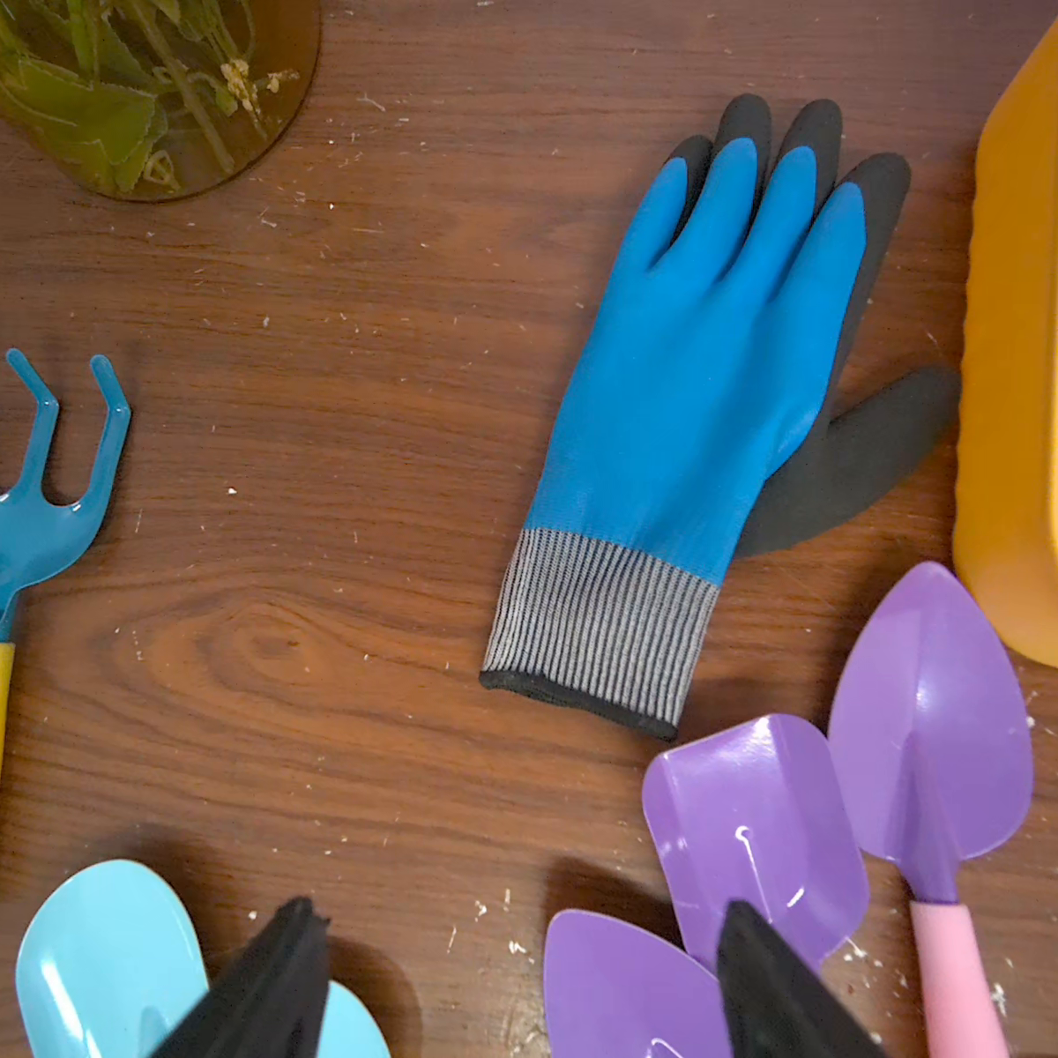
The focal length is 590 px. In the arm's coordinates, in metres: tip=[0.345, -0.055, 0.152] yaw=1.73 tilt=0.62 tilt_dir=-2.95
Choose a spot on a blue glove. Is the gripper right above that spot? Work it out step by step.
Blue glove: pixel (695, 402)
Where the gripper would land: (519, 760)
Offset right in the picture ≈ 0.069 m
Offset up in the picture ≈ 0.129 m
Picture right, in the arm's axes = (cos(yaw), sin(yaw)) = (cos(1.73), sin(1.73)) = (-0.159, 0.987)
Picture up, in the arm's axes = (-sin(yaw), cos(yaw)) = (-0.987, -0.159)
Move = offset right * picture right + offset up * picture up = 0.069 * (-0.159, 0.987) + 0.129 * (-0.987, -0.159) = (-0.138, 0.048) m
New position = tip + move = (0.345, -0.055) + (-0.138, 0.048) = (0.207, -0.007) m
Length of the move = sqrt((-0.138)^2 + 0.048^2) = 0.146 m
Lined up (within 0.02 m)? 0.146 >= 0.02, so no
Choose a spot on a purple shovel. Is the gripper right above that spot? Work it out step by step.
Purple shovel: pixel (748, 821)
Where the gripper would land: (519, 760)
Offset right in the picture ≈ 0.081 m
Offset up in the picture ≈ -0.016 m
Picture right, in the arm's axes = (cos(yaw), sin(yaw)) = (cos(1.73), sin(1.73)) = (-0.159, 0.987)
Picture up, in the arm's axes = (-sin(yaw), cos(yaw)) = (-0.987, -0.159)
Move = offset right * picture right + offset up * picture up = 0.081 * (-0.159, 0.987) + (-0.016) * (-0.987, -0.159) = (0.003, 0.082) m
New position = tip + move = (0.345, -0.055) + (0.003, 0.082) = (0.348, 0.027) m
Length of the move = sqrt(0.003^2 + 0.082^2) = 0.082 m
Lined up (within 0.02 m)? 0.082 >= 0.02, so no
